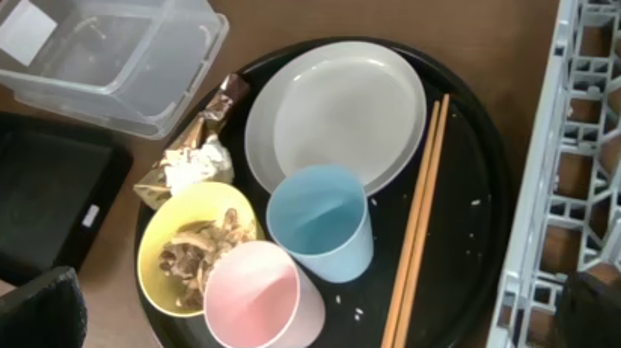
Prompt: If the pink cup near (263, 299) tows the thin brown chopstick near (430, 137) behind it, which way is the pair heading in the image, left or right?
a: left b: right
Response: a

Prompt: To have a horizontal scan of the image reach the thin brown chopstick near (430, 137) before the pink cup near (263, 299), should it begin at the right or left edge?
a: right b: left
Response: a

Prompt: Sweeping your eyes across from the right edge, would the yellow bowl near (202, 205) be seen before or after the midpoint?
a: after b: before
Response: a

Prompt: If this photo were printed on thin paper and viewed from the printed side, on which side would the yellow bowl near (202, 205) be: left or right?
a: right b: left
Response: b

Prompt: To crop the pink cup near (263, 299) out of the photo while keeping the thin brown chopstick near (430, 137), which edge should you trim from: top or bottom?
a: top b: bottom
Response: b

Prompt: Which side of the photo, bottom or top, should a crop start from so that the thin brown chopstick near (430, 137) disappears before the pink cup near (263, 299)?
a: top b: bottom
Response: a

